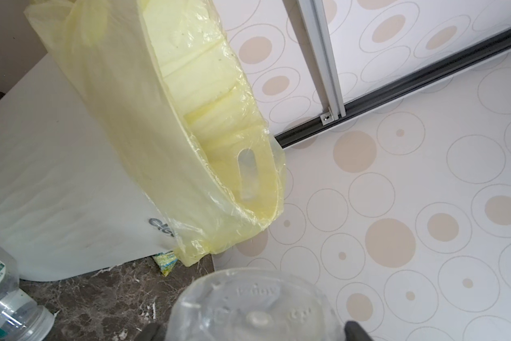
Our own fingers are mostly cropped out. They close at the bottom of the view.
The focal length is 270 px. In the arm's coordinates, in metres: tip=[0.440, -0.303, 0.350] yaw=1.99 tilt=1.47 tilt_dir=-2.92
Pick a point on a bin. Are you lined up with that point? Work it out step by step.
Bin: pixel (34, 191)
Spot straight below the gripper: (248, 338)
Gap right in the image ≈ -0.034 m
Gap up in the image ≈ 0.137 m
Image right, in the arm's axes = (cos(yaw), sin(yaw)) = (cos(1.99), sin(1.99)) = (-0.407, 0.913)
Image up, in the arm's axes = (-sin(yaw), cos(yaw)) = (-0.913, -0.407)
Move = gap right × image right + gap up × image up = -0.034 × (-0.407, 0.913) + 0.137 × (-0.913, -0.407) = (-0.111, -0.087) m
Target = tip + move = (0.440, -0.303) + (-0.111, -0.087) = (0.329, -0.390) m
Distance to move = √((-0.111)² + (-0.087)²) = 0.141 m
Lined up (within 0.02 m)? 0.141 ≥ 0.02, so no
